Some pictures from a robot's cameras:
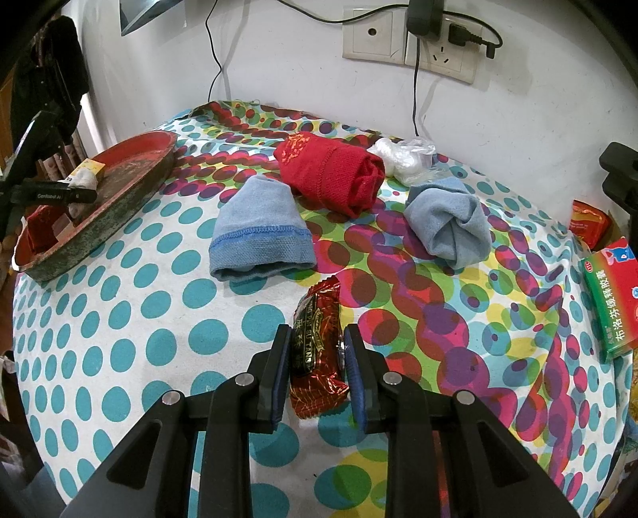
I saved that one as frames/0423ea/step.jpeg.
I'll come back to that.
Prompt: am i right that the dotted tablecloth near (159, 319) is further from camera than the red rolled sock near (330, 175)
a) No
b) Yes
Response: a

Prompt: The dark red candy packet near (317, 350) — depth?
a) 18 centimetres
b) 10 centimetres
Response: b

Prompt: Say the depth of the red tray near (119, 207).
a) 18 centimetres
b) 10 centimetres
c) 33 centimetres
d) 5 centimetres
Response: a

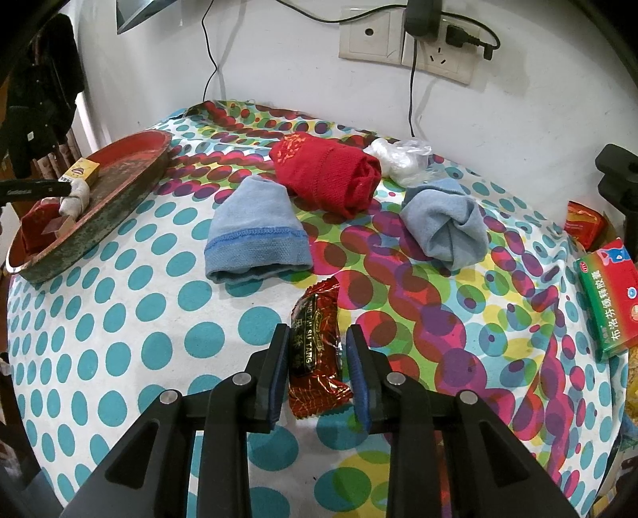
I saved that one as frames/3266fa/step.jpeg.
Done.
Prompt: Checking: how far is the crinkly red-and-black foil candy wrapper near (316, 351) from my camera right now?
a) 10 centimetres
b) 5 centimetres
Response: a

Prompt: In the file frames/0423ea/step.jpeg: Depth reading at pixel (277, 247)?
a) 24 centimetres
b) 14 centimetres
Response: b

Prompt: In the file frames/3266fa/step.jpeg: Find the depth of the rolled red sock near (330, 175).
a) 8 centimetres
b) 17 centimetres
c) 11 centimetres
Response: b

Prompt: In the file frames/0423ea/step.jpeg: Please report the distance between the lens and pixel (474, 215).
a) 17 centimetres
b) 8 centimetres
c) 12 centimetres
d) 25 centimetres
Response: c

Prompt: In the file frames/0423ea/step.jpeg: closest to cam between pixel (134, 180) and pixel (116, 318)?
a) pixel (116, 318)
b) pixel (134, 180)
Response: a

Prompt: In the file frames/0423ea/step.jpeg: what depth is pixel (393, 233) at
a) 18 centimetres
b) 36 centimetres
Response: a

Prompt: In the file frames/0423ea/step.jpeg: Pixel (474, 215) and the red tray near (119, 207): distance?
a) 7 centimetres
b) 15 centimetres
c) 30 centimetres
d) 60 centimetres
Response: c

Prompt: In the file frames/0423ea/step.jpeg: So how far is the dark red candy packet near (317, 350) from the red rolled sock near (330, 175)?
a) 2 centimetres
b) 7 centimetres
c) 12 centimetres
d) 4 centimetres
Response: c

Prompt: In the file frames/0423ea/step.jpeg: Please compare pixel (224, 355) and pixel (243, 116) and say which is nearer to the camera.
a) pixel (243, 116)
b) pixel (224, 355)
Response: b

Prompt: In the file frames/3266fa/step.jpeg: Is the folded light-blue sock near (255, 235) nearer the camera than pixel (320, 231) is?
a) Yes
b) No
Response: a

